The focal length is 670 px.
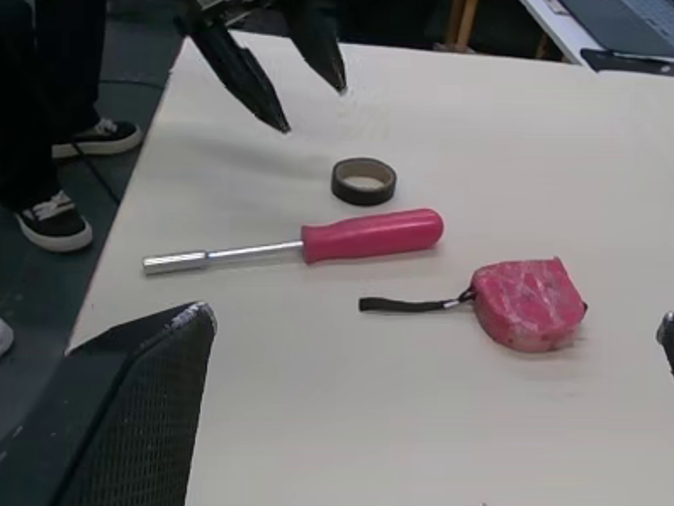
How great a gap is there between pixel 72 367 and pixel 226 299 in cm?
28.5

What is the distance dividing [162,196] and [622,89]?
17.39 inches

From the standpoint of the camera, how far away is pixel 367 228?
1.259ft

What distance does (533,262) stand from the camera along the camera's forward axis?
0.37 meters

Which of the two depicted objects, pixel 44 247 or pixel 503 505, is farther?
pixel 44 247

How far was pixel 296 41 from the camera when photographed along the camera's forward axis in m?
0.40

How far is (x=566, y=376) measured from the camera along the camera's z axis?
333 mm

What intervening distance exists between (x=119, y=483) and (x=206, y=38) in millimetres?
352

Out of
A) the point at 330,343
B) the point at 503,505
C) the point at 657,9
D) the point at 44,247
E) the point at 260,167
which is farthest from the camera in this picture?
the point at 44,247

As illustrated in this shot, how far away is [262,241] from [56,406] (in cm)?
33.0

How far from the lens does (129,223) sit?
0.40 m

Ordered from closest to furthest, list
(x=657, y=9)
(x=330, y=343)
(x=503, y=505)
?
(x=503, y=505)
(x=330, y=343)
(x=657, y=9)

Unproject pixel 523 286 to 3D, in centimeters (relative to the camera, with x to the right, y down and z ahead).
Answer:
(10.2, 1.8, 35.5)

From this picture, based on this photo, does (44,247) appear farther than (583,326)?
Yes

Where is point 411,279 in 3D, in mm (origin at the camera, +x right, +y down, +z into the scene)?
(43, 15, 382)

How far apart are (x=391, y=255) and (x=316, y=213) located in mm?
58

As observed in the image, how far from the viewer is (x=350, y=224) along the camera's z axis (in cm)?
38.4

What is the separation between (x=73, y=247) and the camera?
1.35m

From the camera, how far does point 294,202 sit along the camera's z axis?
43.0cm

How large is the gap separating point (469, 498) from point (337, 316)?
12.0cm

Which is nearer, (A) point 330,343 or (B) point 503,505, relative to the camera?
(B) point 503,505

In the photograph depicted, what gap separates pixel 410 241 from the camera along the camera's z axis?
0.39 m

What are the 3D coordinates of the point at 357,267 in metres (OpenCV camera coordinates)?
(0.012, 0.009, 0.386)
